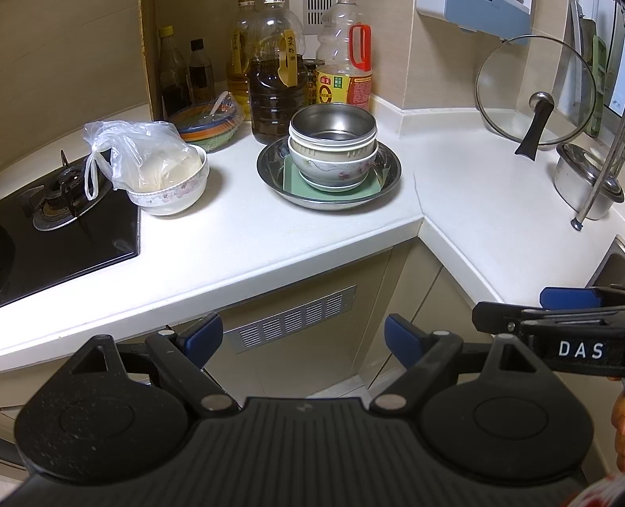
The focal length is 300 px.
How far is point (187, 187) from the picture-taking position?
13.13 inches

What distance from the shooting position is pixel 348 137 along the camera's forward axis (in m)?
0.36

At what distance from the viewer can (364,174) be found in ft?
1.24

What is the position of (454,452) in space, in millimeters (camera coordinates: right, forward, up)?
(27, 42, -38)

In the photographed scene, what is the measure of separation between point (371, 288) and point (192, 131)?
16.12 inches

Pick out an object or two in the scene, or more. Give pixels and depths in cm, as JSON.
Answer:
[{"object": "steel bowl", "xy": [333, 127], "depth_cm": 36.9}, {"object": "green square plate", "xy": [291, 184], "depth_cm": 40.1}, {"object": "wrapped colourful bowl", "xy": [208, 125], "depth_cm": 44.9}, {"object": "round steel plate", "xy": [387, 180], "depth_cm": 39.6}, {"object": "floral bowl", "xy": [331, 170], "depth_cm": 34.2}, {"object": "black gas stove", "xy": [53, 216], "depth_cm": 35.6}]

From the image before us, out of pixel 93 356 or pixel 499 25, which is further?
pixel 499 25

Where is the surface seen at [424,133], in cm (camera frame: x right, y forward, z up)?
(24.3, 56.9, 25.6)

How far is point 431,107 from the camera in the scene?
0.55 m

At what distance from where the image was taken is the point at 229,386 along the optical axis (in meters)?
0.57

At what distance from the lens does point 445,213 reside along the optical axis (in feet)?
1.30

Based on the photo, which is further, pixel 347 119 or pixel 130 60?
pixel 130 60

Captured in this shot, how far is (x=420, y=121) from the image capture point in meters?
0.54

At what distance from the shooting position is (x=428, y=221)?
0.38 meters

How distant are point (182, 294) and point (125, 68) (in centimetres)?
62.6

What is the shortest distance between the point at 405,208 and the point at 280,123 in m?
0.26

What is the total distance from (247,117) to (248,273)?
0.40m

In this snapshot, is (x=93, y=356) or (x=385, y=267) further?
(x=385, y=267)
